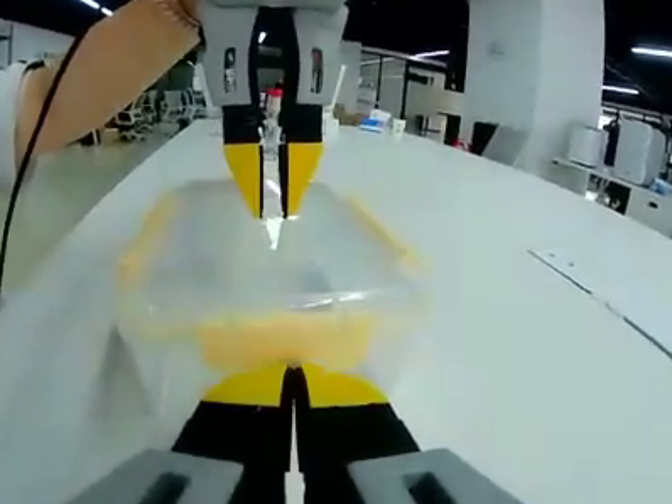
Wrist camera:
which is deeper the spot at pixel [250, 390] or the spot at pixel [66, 422]
Answer:
the spot at pixel [66, 422]
Which is closer: the spot at pixel [539, 393], the spot at pixel [292, 344]?
Answer:
the spot at pixel [292, 344]
depth from camera for the spot at pixel [19, 368]
Answer in m.
Answer:
0.144m
Please tell me the depth of the spot at pixel [514, 36] as seen from the camera. Answer in m.
Answer:
2.395m
Could you check if the spot at pixel [88, 444] is closer to the camera than 0.08m? (yes/no)
Answer:
no
